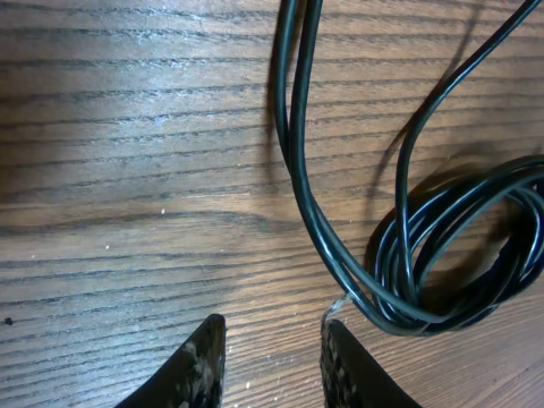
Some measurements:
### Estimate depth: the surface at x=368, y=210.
It's roughly 16.0 cm from the lens.

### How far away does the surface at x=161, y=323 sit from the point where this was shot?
Somewhere near 12.8 cm.

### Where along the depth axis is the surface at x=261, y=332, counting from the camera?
The depth is 15.1 cm.

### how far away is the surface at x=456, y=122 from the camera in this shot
It's 17.0 cm away.

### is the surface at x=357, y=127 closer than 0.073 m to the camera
no

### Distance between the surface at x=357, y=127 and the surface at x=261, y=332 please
approx 9.1 cm

